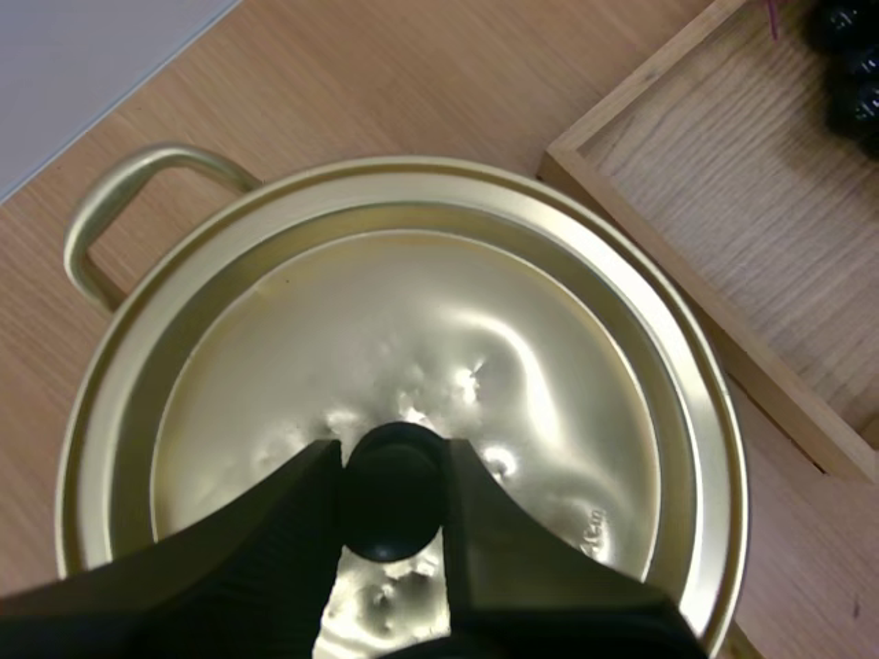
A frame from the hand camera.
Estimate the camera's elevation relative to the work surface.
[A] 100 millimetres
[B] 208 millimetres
B
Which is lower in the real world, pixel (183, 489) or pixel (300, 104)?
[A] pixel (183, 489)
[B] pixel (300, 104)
B
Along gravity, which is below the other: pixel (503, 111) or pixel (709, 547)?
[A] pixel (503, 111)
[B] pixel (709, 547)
A
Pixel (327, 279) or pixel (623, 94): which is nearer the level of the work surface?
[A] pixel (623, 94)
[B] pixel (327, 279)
A
